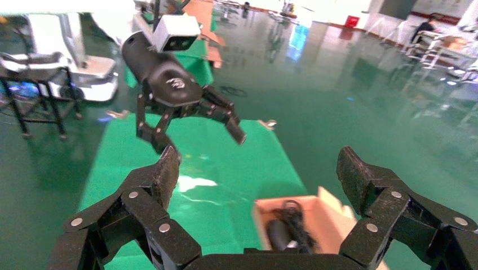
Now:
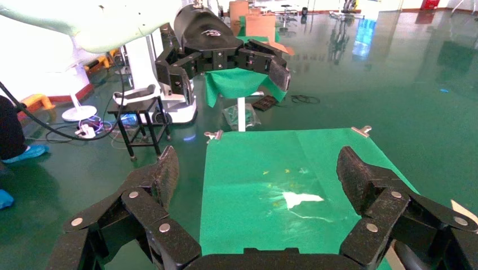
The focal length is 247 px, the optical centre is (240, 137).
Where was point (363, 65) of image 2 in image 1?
[293, 67]
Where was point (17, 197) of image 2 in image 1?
out of view
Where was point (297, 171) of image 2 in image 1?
[197, 156]
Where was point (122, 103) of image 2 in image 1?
[12, 68]
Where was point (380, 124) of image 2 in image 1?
[297, 121]
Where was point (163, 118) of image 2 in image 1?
[71, 93]
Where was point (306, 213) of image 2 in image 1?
[197, 197]
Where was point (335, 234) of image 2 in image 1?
[220, 216]
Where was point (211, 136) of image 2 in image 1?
[114, 116]
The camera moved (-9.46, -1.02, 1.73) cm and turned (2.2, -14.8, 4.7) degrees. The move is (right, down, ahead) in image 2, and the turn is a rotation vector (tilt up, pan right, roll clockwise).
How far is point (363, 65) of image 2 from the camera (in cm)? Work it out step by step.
Match in image 1: (293, 67)
Lens distortion: small
Without the rotation = (293, 67) rotated by (-2.2, 14.8, -4.7) degrees = (358, 64)
Shift in x = 358 − 363 = -5 px, too small to triangulate
Depth ≈ 316.4 cm
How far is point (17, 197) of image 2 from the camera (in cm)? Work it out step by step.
Match in image 1: out of view, so can't triangulate
Depth ≈ 128.5 cm
